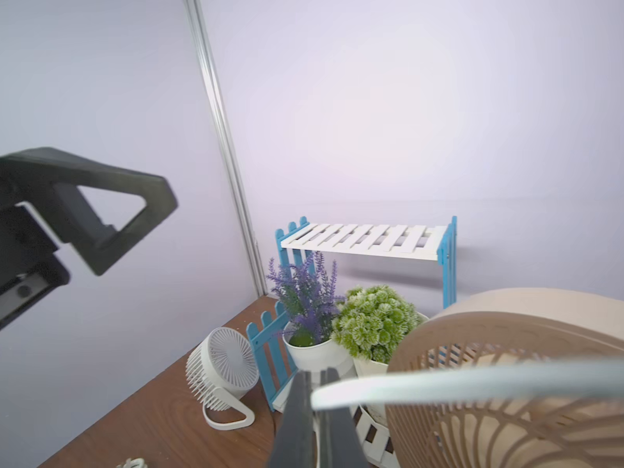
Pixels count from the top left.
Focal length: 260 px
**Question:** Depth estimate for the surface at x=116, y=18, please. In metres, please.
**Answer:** Approx. 0.581 metres

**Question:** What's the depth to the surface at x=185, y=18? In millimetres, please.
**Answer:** Approx. 713 millimetres

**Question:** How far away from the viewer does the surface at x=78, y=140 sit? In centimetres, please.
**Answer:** Approx. 53.5 centimetres

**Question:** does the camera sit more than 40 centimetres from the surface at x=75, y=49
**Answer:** Yes

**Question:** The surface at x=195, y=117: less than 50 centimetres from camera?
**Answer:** No

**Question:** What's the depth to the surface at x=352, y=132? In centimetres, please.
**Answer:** Approx. 58.3 centimetres

